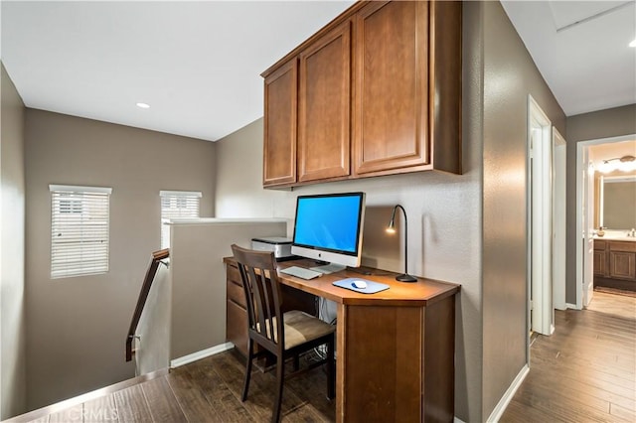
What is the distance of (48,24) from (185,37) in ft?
2.93

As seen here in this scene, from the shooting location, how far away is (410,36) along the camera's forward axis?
1486 mm

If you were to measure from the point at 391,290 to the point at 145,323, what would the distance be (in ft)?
10.1

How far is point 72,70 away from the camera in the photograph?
2.53 metres

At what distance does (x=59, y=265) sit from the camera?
3.50 meters

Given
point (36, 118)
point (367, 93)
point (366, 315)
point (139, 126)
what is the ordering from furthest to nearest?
1. point (139, 126)
2. point (36, 118)
3. point (367, 93)
4. point (366, 315)

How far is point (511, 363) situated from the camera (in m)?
1.85

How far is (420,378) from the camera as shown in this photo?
51.7 inches

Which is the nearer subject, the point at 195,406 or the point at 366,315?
the point at 366,315

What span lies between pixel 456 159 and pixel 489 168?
0.65ft

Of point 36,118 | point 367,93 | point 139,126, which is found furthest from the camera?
point 139,126

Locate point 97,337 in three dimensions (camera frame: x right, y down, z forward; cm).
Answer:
(-287, 164, 366)

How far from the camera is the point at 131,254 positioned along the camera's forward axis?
3.97m

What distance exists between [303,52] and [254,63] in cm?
53

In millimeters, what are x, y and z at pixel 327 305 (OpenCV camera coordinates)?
(81, 802, 2402)

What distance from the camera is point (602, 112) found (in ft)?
10.7

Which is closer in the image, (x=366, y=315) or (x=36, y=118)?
(x=366, y=315)

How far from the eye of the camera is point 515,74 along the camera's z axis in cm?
193

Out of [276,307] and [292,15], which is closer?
[276,307]

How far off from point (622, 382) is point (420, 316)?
191 cm

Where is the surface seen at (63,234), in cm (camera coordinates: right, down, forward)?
(-322, 29, 355)

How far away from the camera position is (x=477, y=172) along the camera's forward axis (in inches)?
60.4

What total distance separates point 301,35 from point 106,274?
3.86 m
